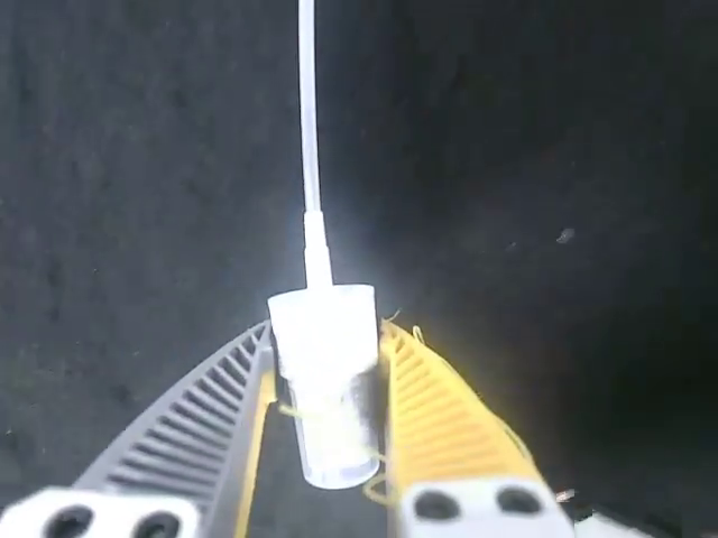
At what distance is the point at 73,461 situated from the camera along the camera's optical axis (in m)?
0.194

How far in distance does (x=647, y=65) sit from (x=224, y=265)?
13.4 cm

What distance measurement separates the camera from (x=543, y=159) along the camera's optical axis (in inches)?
5.77

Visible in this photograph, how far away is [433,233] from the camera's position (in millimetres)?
155

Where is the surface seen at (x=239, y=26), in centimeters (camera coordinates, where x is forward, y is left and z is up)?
(14.2, 3.0, 6.6)

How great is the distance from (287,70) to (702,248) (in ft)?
0.430

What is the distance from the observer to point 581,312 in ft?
0.522

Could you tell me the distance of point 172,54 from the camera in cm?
14.6

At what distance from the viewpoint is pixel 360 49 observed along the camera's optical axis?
14.1 cm

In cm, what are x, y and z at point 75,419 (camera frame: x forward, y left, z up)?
(18.8, 9.9, -5.7)

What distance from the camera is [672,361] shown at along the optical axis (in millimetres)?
161

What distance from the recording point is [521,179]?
0.149m

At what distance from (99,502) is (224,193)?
0.101m

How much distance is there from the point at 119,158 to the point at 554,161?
0.424 feet

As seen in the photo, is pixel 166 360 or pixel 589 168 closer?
pixel 589 168

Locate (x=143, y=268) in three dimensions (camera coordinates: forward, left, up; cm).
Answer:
(16.6, 6.6, -0.2)

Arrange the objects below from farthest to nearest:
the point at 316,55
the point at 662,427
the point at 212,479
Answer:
the point at 662,427 → the point at 316,55 → the point at 212,479

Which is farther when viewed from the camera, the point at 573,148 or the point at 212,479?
the point at 573,148

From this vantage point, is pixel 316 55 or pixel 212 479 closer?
pixel 212 479

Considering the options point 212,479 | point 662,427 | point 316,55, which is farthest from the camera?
point 662,427

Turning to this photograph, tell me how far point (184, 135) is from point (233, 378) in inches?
3.16

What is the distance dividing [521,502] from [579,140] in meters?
0.105

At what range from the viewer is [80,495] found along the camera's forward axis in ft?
0.241
